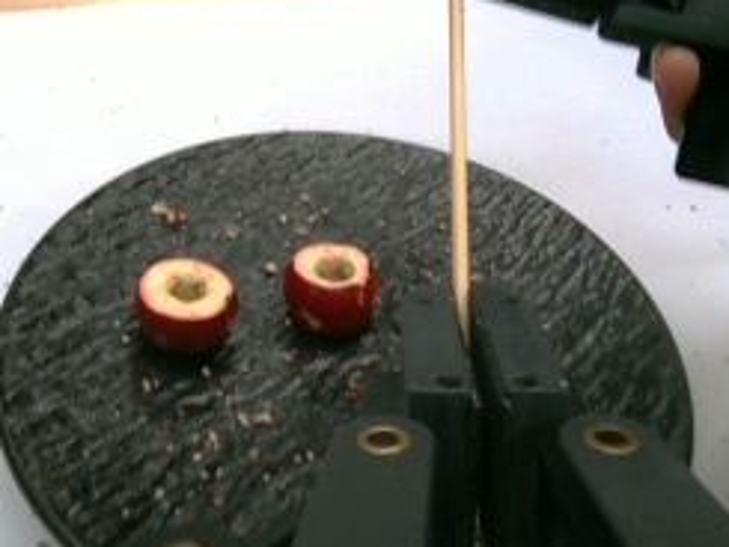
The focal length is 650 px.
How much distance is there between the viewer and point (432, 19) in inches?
18.11

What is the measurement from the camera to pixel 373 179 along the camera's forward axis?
27.0 cm

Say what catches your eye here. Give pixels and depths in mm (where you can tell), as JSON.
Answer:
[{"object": "black round plate", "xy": [132, 435], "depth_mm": 168}, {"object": "thin wooden skewer", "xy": [456, 135]}]

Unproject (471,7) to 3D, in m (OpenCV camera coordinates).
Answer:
(0.082, -0.202, 0.495)

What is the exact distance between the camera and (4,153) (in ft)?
0.900

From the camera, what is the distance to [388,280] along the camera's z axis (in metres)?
0.236

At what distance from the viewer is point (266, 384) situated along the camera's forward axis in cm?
19.3

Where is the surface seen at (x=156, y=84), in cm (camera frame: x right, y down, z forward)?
(-10.4, -9.5, 33.4)

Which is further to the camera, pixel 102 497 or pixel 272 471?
pixel 272 471

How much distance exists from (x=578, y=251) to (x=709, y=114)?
0.102 m

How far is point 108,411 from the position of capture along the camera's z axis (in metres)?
0.171

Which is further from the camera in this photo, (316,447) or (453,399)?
(316,447)

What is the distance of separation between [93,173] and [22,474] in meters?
0.156

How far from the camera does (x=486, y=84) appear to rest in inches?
15.59

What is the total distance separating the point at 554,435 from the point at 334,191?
20.5 cm

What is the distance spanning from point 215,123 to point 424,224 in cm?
12.2

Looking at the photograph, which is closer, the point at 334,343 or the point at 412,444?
the point at 412,444

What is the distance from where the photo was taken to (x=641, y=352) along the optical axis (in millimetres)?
212
